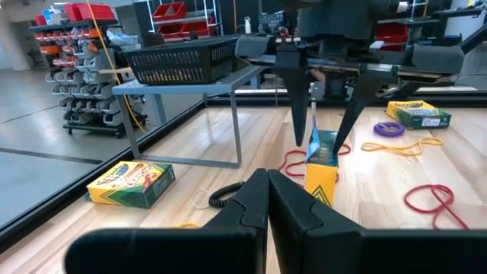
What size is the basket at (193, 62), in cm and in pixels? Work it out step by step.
Actual size ≈ 16.1 cm
Edges: (129, 64), (234, 60)
Size in pixels = √((234 - 129)² + (64 - 60)²) = 105 px
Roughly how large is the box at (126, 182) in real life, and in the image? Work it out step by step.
Actual size ≈ 10.2 cm
Edges: (96, 179), (166, 187)
Size in pixels = √((166 - 96)² + (187 - 179)²) = 70 px
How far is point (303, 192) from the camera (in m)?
0.080
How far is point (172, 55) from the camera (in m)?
0.340
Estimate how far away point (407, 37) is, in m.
3.189
